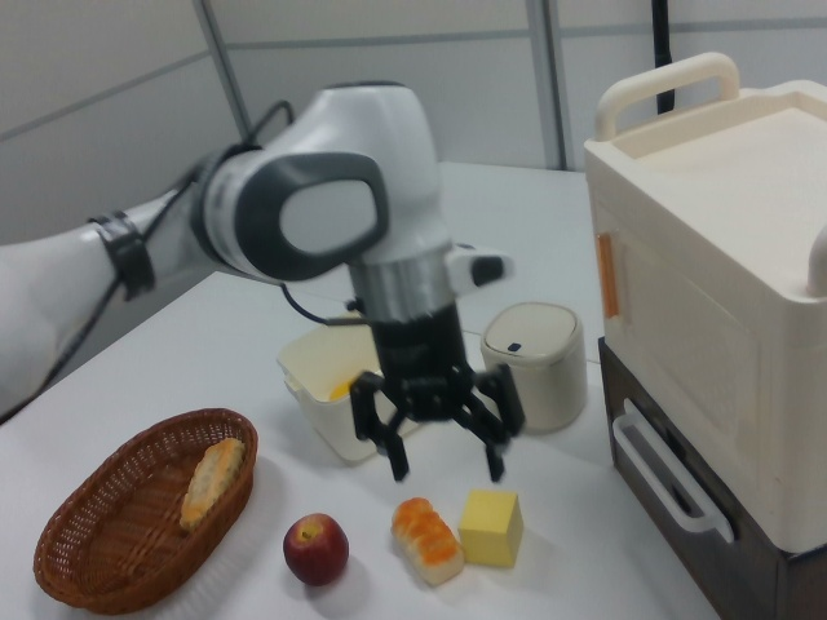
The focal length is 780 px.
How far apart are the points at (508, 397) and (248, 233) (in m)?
0.250
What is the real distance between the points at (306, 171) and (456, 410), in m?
0.239
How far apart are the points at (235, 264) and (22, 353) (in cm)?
15.6
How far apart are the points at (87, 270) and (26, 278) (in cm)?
7.5
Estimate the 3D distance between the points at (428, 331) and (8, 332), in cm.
29.3
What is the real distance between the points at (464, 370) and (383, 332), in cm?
7.6
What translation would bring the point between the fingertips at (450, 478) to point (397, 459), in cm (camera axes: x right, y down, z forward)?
-4.7, -1.7, 0.3
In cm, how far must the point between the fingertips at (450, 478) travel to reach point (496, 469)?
5.3
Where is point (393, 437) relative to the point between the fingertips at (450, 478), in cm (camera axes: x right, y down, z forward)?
-5.0, -3.8, -1.0
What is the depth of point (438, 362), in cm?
62.2
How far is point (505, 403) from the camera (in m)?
0.633
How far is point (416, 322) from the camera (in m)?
0.632
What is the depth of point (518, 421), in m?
0.653
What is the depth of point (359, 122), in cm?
55.0
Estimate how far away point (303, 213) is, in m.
0.520
